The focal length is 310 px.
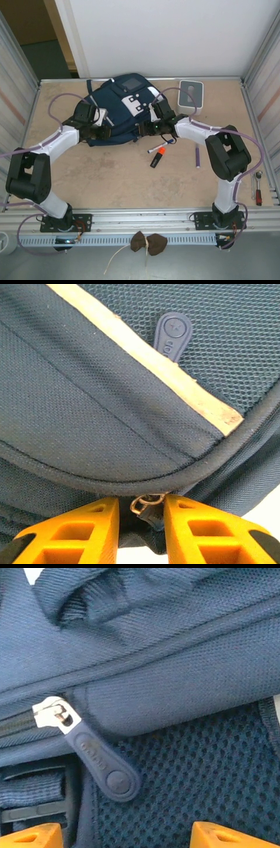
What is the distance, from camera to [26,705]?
0.331 ft

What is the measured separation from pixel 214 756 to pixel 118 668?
4.1 centimetres

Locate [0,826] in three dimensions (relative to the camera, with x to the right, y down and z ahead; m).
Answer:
(-0.052, 0.044, 0.110)

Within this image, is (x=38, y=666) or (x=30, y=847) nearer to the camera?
(x=30, y=847)

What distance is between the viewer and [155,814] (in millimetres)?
101

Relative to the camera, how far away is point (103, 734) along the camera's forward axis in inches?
4.01

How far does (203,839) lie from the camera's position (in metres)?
0.079

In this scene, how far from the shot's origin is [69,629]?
0.090 meters

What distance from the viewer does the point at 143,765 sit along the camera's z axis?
107 mm

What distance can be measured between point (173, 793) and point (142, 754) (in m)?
0.017

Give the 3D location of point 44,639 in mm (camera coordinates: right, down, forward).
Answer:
(-28, -20, 92)

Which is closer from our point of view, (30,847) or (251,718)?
(30,847)

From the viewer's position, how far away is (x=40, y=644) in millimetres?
92

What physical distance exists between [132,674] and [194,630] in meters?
0.021

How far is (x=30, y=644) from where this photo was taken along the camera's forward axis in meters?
0.093

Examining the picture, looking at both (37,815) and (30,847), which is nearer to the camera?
(30,847)

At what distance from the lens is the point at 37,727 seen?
10.4cm

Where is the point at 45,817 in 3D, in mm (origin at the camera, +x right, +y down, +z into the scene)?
(-35, 40, 110)

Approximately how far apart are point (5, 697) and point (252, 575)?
0.079 metres

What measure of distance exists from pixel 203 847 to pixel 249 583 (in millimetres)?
67

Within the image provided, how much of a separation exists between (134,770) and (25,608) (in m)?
0.060
